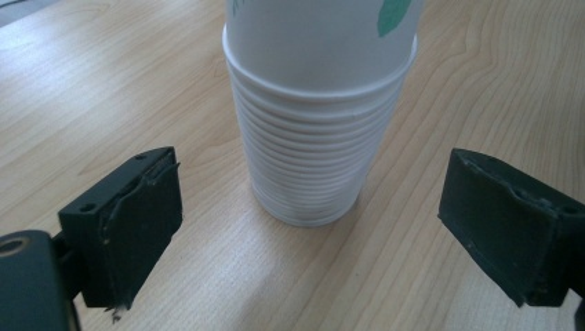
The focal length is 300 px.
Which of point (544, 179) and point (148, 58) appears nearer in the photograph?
point (544, 179)

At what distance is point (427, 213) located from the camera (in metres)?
0.188

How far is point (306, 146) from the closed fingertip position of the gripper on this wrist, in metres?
0.012

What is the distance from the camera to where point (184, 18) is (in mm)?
299

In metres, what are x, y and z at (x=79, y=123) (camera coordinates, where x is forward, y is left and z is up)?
(0.224, 0.161, 0.032)

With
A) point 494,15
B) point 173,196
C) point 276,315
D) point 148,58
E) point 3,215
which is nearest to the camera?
point 173,196

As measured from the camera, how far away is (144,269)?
77 millimetres

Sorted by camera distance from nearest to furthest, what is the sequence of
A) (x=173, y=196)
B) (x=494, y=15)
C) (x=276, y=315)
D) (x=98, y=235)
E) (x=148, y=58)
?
(x=98, y=235)
(x=173, y=196)
(x=276, y=315)
(x=148, y=58)
(x=494, y=15)

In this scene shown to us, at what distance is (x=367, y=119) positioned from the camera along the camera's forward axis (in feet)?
0.367

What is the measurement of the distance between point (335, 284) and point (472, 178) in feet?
0.355

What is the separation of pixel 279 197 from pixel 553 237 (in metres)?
0.118

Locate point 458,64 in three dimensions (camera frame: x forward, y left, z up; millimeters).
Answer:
(267, -149, 91)

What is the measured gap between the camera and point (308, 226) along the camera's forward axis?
18.2cm

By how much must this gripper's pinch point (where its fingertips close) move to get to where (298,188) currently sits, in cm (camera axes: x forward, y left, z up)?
(3.4, 0.7, -0.9)

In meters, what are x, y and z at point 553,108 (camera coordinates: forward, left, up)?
(0.240, -0.211, 0.046)

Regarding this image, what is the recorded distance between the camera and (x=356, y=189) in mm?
168

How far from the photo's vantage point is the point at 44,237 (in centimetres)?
6.0

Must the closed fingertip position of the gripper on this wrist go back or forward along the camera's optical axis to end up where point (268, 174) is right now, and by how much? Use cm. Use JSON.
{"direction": "forward", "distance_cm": 3.5}

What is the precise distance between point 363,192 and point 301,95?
115mm

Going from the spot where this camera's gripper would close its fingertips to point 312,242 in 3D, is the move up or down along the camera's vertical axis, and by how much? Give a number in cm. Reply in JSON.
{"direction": "down", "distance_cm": 4.3}

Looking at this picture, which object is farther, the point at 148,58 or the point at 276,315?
the point at 148,58

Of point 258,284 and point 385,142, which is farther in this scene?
point 385,142

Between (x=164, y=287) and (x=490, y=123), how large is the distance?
253mm

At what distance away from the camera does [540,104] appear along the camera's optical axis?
24.2cm

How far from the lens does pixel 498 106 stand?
239 mm

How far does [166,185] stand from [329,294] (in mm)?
115

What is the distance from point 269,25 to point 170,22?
0.853 ft
